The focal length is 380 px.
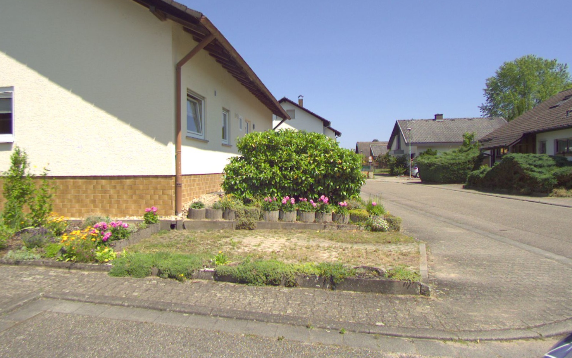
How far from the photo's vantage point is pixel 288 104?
154ft

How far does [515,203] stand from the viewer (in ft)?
51.1

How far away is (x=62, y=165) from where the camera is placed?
8412 millimetres

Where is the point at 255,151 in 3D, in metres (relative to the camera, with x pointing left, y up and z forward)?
(0.74, 0.64, 9.06)

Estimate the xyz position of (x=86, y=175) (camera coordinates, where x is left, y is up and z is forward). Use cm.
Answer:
(455, 6, 837)

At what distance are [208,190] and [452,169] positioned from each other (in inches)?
943

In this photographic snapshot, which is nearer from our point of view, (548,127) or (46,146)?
(46,146)

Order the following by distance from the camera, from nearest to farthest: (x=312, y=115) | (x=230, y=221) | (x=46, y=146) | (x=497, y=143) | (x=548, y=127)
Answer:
(x=230, y=221)
(x=46, y=146)
(x=548, y=127)
(x=497, y=143)
(x=312, y=115)

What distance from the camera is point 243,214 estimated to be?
799 cm

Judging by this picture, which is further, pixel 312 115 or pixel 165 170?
pixel 312 115

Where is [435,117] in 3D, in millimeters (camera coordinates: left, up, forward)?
(-19277, 7782, 52070)

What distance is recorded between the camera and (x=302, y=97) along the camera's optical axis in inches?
1964

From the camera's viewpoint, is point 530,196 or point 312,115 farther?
point 312,115

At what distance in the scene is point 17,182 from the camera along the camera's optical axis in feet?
24.0

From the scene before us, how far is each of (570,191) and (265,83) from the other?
14.7 metres

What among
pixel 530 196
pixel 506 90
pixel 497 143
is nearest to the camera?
pixel 530 196

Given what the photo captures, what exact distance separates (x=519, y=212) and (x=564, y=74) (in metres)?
68.6

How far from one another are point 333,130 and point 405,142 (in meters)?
9.52

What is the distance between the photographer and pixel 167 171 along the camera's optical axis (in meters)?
8.12

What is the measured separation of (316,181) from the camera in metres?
8.91

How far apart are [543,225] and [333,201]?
5296 mm

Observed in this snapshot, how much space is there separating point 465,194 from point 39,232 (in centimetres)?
1918

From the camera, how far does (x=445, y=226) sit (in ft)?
32.5
